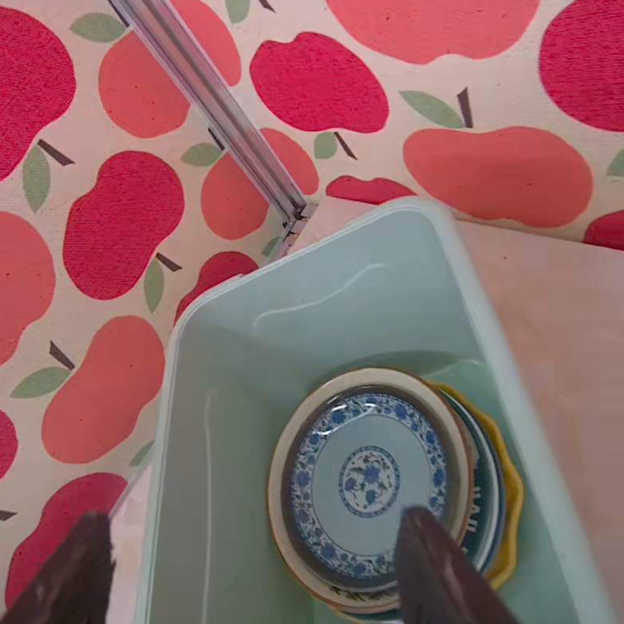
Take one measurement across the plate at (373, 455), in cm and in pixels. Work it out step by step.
Physical span ≈ 17.8 cm
Edges: (288, 567), (446, 401)
Span in pixels = sqrt((446 - 288)^2 + (567 - 401)^2) = 229 px
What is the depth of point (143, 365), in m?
0.725
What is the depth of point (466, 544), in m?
0.379
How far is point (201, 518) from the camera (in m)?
0.403
